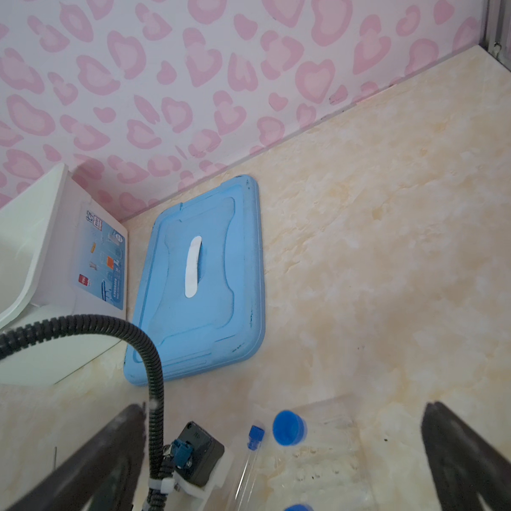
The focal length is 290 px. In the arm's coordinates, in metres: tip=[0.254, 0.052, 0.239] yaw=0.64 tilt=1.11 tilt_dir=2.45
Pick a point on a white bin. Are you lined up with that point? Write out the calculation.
White bin: pixel (42, 267)
Spot straight below the gripper: (385, 446)
Error right in the picture: about -0.391 m
Error up in the picture: about 0.196 m
Picture right, in the arm's axes = (cos(yaw), sin(yaw)) = (cos(0.64), sin(0.64)) = (0.802, 0.597)
Picture up, in the arm's axes = (-sin(yaw), cos(yaw)) = (-0.597, 0.802)
Move = error right * picture right + error up * picture up = -0.391 * (0.802, 0.597) + 0.196 * (-0.597, 0.802) = (-0.431, -0.076) m
Target = tip + move = (0.254, 0.052) + (-0.431, -0.076) = (-0.177, -0.024) m
Distance to move = sqrt((-0.431)^2 + (-0.076)^2) = 0.438 m
Lined up (within 0.02 m)? 0.438 >= 0.02, so no
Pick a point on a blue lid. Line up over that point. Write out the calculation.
Blue lid: pixel (289, 424)
Spot straight below the gripper: (385, 446)
Error right in the picture: about -0.028 m
Error up in the picture: about 0.005 m
Picture right, in the arm's axes = (cos(yaw), sin(yaw)) = (cos(0.64), sin(0.64)) = (0.802, 0.597)
Picture up, in the arm's axes = (-sin(yaw), cos(yaw)) = (-0.597, 0.802)
Move = error right * picture right + error up * picture up = -0.028 * (0.802, 0.597) + 0.005 * (-0.597, 0.802) = (-0.025, -0.013) m
Target = tip + move = (0.254, 0.052) + (-0.025, -0.013) = (0.229, 0.039) m
Distance to move = sqrt((-0.025)^2 + (-0.013)^2) = 0.028 m
Already lined up (within 0.02 m)? 0.028 >= 0.02, so no
